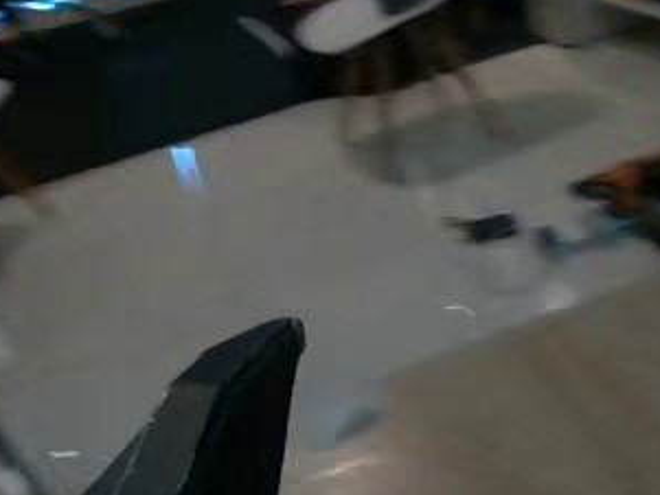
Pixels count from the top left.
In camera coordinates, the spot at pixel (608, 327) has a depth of 342 mm.
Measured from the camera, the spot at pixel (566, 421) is 302 mm away.
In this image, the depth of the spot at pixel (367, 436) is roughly 320 mm.
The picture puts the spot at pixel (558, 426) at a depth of 302 mm.
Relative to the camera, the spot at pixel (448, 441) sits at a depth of 308 mm.
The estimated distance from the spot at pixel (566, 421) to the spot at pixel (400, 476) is 60 mm.
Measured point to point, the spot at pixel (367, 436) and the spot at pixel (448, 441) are 30 mm apart.
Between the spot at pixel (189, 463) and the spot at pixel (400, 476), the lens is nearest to the spot at pixel (189, 463).
